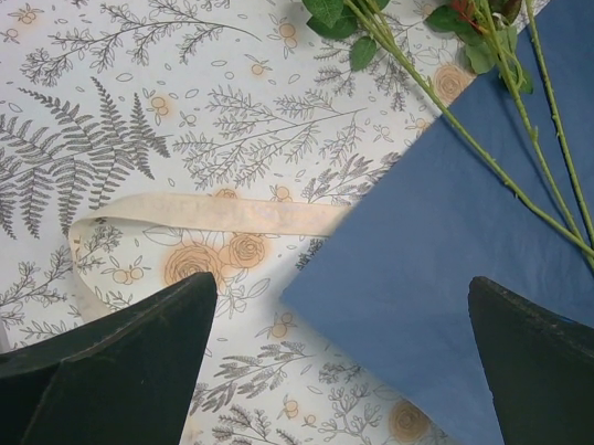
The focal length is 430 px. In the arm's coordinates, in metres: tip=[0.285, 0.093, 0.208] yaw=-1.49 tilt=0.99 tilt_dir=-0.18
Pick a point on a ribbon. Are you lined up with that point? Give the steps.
Ribbon: at (221, 215)
Going straight down, the gripper lands at: (250, 271)
Error right in the image ≈ -0.023 m
Error up in the image ≈ 0.041 m
Image right, in the arm's axes = (cos(yaw), sin(yaw)) = (cos(-1.49), sin(-1.49)) = (0.081, -0.997)
Image up, in the arm's axes = (-sin(yaw), cos(yaw)) = (0.997, 0.081)
Move = error right * image right + error up * image up = -0.023 * (0.081, -0.997) + 0.041 * (0.997, 0.081) = (0.039, 0.026) m
Target = tip + move = (0.285, 0.093) + (0.039, 0.026) = (0.324, 0.119) m
Distance to move = sqrt(0.039^2 + 0.026^2) = 0.047 m
Lined up (within 0.02 m)? 0.047 >= 0.02, so no
